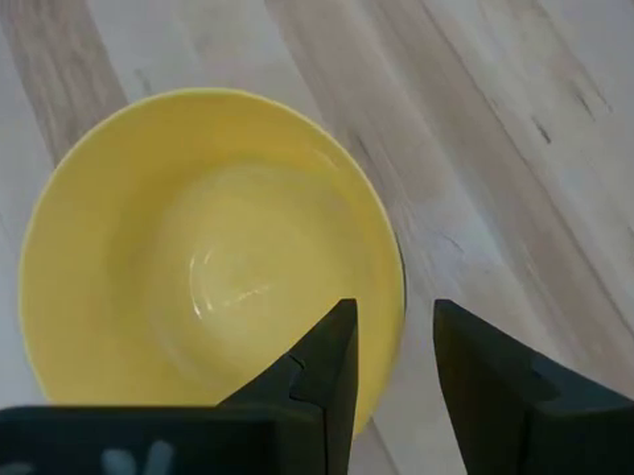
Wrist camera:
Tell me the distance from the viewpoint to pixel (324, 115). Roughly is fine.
0.22m
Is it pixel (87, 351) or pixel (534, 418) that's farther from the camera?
pixel (87, 351)
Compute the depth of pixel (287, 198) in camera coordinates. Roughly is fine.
0.17m
